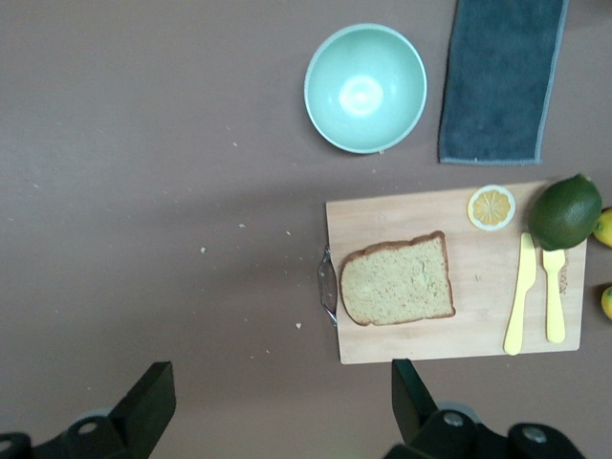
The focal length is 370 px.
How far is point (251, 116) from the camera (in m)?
0.47
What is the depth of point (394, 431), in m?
0.56
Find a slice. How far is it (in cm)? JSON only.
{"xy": [394, 282], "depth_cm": 48.2}
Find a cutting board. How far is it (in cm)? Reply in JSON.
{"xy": [483, 257], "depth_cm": 48.3}
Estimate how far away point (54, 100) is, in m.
0.48
